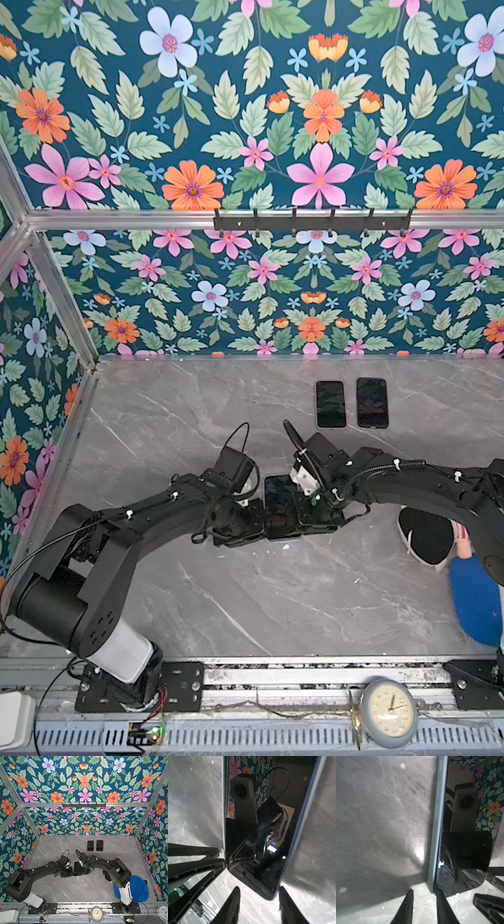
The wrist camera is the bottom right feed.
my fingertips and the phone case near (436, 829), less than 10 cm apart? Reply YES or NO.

YES

